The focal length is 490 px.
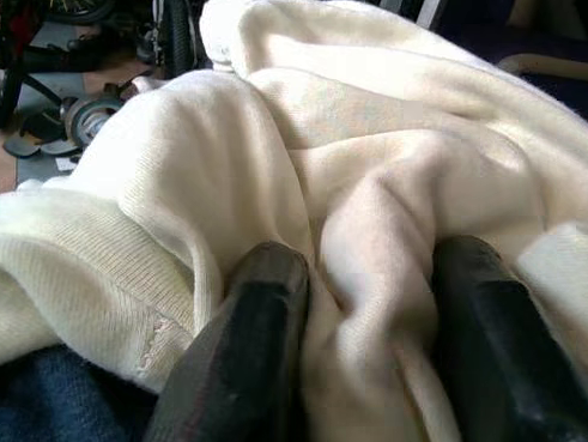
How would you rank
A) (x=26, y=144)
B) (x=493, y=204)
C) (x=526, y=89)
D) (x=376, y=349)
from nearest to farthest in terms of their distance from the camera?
1. (x=376, y=349)
2. (x=493, y=204)
3. (x=526, y=89)
4. (x=26, y=144)

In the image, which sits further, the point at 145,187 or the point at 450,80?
the point at 450,80

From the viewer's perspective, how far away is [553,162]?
0.373 feet

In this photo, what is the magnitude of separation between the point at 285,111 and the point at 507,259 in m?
0.061

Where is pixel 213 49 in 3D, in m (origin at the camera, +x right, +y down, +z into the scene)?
(-0.023, -0.051, 0.146)

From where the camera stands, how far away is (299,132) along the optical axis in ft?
0.380

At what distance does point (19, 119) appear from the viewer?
138.0 centimetres

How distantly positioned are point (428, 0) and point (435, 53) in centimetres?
103.8

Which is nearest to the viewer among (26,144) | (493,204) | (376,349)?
(376,349)

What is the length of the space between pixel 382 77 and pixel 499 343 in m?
0.088

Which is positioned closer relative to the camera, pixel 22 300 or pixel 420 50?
pixel 22 300

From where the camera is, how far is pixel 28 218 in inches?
3.50

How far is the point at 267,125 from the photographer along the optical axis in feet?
0.364

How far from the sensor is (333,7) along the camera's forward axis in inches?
5.86

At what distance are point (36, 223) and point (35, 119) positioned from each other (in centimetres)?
143.0

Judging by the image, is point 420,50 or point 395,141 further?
point 420,50

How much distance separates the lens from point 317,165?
0.108 metres

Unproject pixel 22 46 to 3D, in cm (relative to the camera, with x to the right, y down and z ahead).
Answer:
(-72.0, -46.5, 135.5)

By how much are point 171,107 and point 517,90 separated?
8.6 centimetres

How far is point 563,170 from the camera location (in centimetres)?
11.3

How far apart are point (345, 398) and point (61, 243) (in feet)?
0.173

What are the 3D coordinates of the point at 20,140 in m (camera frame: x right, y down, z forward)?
(-0.689, -0.203, 1.285)

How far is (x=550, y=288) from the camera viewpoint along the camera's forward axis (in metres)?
0.087
